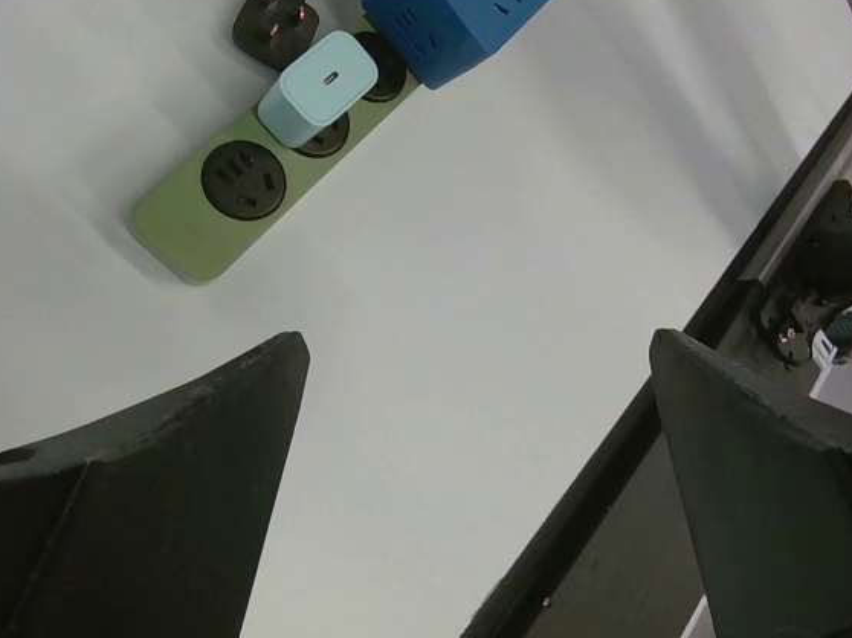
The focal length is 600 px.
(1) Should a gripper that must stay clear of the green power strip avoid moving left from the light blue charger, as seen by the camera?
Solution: yes
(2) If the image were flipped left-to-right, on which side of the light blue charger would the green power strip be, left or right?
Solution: right
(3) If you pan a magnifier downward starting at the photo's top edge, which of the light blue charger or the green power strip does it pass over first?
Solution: the light blue charger
